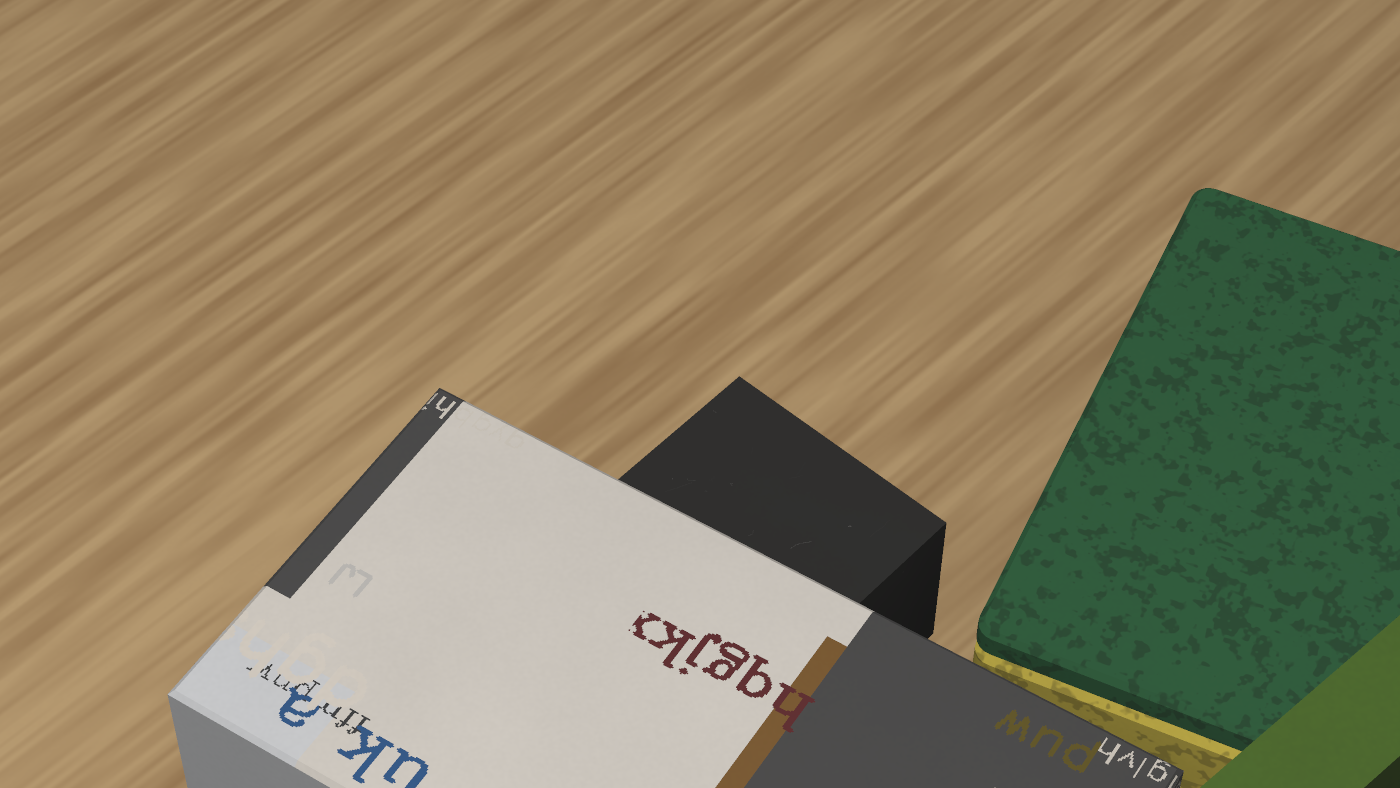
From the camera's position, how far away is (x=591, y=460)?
56.6 centimetres

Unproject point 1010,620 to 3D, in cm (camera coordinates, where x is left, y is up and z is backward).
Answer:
(-4.9, -3.6, -50.0)

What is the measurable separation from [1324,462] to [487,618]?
0.491 feet

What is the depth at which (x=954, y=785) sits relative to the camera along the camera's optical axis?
1.437 ft

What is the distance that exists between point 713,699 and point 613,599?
2.2 cm

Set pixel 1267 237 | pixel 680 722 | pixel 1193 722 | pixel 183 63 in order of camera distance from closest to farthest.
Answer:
pixel 680 722, pixel 1193 722, pixel 1267 237, pixel 183 63

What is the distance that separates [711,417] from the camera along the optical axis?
0.532m

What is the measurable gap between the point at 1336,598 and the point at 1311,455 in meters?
0.029

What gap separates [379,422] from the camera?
0.571 metres

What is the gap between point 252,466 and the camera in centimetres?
56.4

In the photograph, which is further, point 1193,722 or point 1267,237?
point 1267,237

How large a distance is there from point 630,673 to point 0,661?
0.140 m

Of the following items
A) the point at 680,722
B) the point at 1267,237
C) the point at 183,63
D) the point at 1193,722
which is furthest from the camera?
the point at 183,63

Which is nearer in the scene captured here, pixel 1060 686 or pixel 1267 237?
pixel 1060 686

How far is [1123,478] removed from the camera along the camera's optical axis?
518 mm

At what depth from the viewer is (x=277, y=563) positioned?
21.69 inches

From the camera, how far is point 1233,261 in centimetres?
54.8

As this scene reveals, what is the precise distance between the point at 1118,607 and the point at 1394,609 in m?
0.044

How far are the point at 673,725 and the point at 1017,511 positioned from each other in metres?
0.133

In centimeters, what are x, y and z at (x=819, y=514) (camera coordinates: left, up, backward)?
(-2.0, -2.0, -51.9)

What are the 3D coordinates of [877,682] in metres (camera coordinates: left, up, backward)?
(-0.025, -0.041, -0.448)

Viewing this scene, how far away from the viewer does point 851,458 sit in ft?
1.728

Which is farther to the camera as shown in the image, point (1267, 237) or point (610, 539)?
point (1267, 237)
